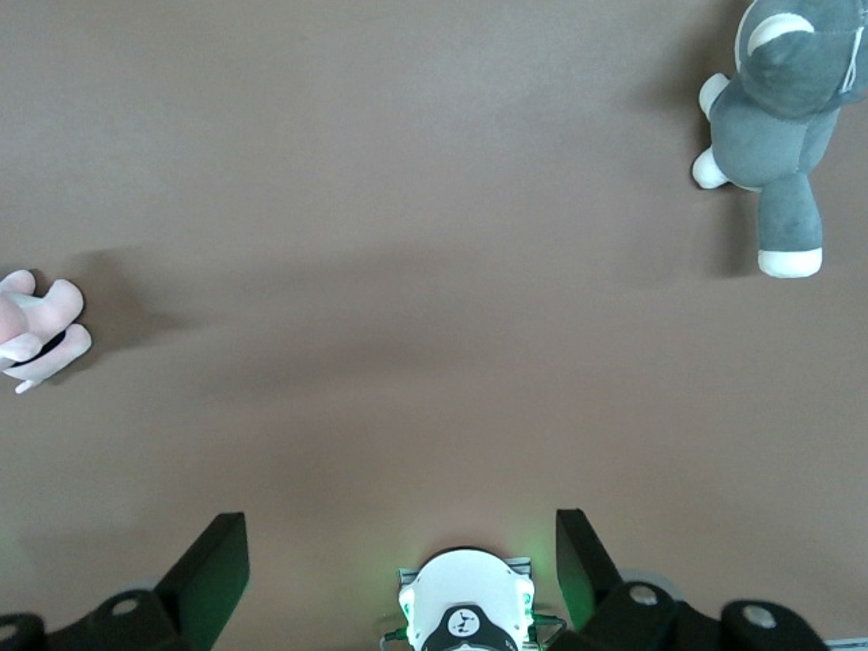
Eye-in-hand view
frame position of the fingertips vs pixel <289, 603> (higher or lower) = higher
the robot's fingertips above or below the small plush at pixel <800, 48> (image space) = below
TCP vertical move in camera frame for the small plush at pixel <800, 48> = up
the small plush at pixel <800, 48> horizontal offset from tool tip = 11.2 inches to the right
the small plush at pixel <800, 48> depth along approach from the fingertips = 9.8 inches
